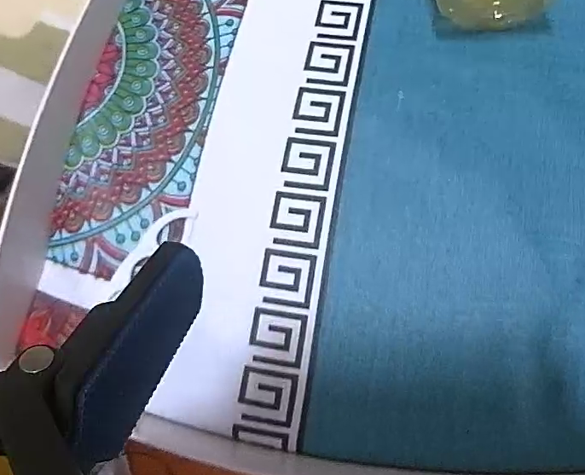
Question: How far into the scene is point [167, 335], counting from the camera? I need it in metres. Number only.
Answer: 0.106

Question: What's the depth to point [218, 211]? I need it in metres. Number only.
Answer: 0.227

Question: Distance of point [323, 415] from the lens? I need it in metres. Number only.
Answer: 0.201

Question: Give me the direct distance from point [152, 180] to point [323, 415]. I need it in metres. Number only.
Answer: 0.124

Question: Can you tell how far point [351, 177] is from the camera? I need it in metres. Number only.
Answer: 0.221

Question: How far away does point [286, 362] sit from the point where this was shot? I need it in metres. Number only.
Answer: 0.209

Question: I want to know how far point [167, 335] is from point [136, 371]. I need it in metres. Number only.
Answer: 0.014

